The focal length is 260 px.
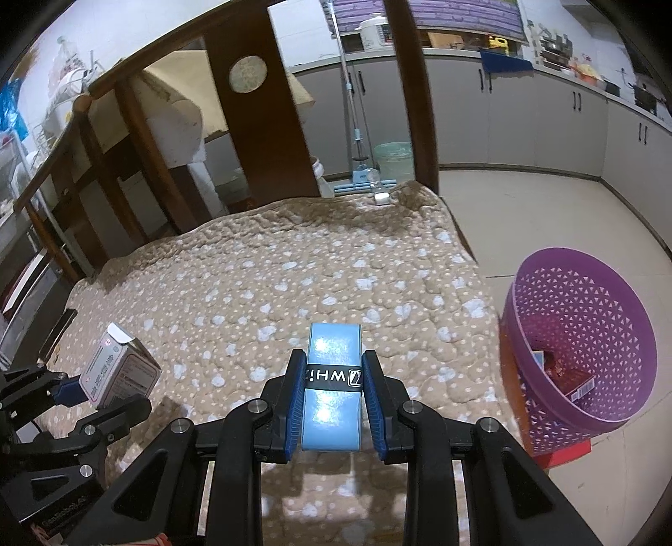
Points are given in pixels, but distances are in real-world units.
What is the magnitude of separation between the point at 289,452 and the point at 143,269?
1.500 feet

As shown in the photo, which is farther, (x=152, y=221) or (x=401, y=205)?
(x=152, y=221)

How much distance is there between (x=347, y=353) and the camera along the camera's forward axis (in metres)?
0.114

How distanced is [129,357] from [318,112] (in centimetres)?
145.9

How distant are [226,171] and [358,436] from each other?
69.11 inches

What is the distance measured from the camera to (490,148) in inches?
45.68

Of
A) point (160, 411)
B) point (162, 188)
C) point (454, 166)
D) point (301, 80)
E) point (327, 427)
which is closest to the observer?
point (327, 427)

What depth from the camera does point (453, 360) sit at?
5.94 inches

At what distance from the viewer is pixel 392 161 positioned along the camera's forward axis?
3.749 ft

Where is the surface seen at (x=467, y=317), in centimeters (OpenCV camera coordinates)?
(9.9, 2.1, 16.9)

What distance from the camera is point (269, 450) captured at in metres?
0.063

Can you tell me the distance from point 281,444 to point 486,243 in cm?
99.9

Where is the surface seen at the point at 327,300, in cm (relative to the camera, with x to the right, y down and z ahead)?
(-0.3, 1.0, 21.9)

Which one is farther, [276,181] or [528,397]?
[276,181]

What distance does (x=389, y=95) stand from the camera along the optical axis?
3.475ft

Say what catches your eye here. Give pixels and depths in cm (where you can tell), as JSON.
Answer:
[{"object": "purple basket", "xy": [525, 336]}, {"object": "table", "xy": [294, 269], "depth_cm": 26.8}, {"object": "blue roll", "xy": [334, 391], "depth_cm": 10.5}]

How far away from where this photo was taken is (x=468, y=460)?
59mm

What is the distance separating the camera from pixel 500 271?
2.395ft
